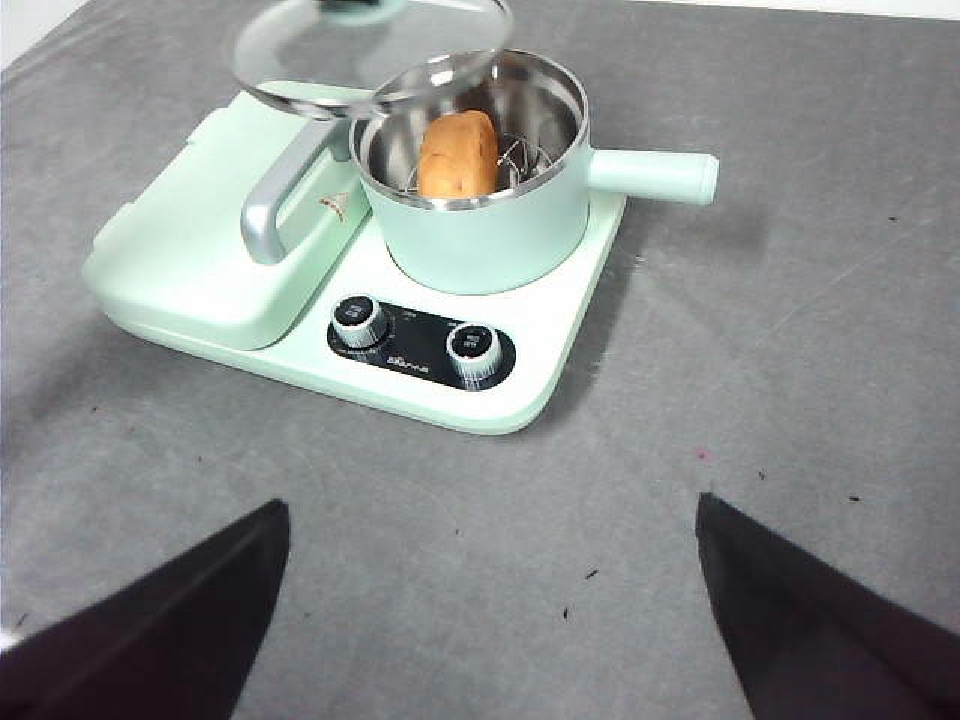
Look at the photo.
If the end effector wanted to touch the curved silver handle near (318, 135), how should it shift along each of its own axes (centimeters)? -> left by 12.2 cm, up by 4.5 cm, forward by 39.8 cm
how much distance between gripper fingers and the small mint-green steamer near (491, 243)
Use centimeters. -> 32.0 cm
